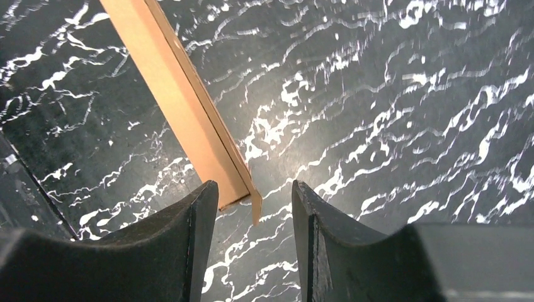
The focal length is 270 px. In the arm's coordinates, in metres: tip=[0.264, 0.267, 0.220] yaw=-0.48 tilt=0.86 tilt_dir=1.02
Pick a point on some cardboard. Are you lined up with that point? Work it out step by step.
Cardboard: pixel (138, 18)
Where the gripper would land if lowered straight down: (248, 173)
Error right in the image ≈ -0.082 m
Error up in the image ≈ 0.119 m
Image right, in the arm's axes = (cos(yaw), sin(yaw)) = (cos(-0.48), sin(-0.48)) = (0.887, -0.462)
Image up, in the arm's axes = (-sin(yaw), cos(yaw)) = (0.462, 0.887)
Move = error right * image right + error up * image up = -0.082 * (0.887, -0.462) + 0.119 * (0.462, 0.887) = (-0.018, 0.143) m
Goal = tip + move = (0.264, 0.267) + (-0.018, 0.143) = (0.246, 0.410) m
Distance to move = sqrt((-0.018)^2 + 0.143^2) = 0.144 m
Lined up (within 0.02 m)? 0.144 >= 0.02, so no
